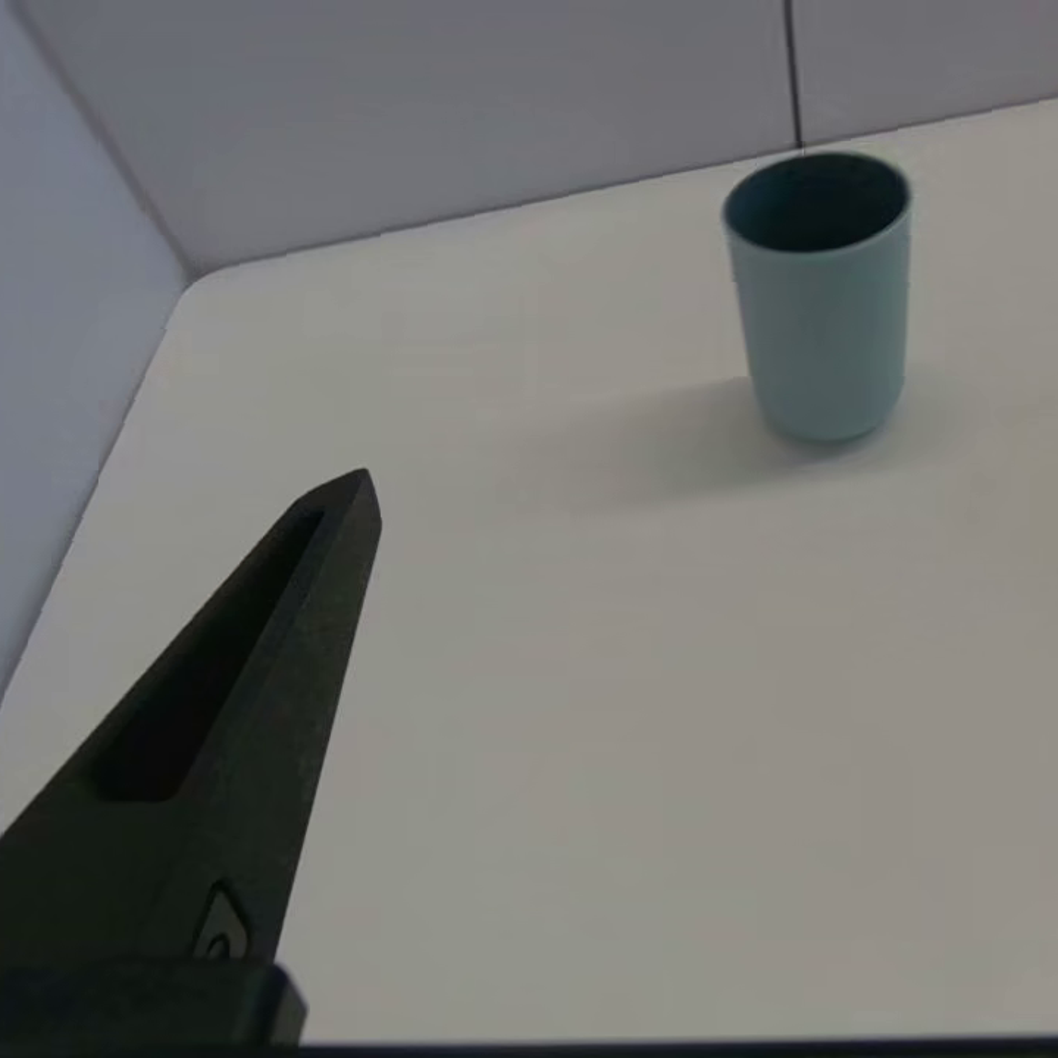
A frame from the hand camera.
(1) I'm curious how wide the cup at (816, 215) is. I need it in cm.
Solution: That'd be about 6.6cm.
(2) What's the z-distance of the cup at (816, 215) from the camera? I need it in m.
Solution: Roughly 0.396m from the viewpoint.
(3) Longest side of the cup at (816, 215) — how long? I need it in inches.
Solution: It comes to about 4.8in.
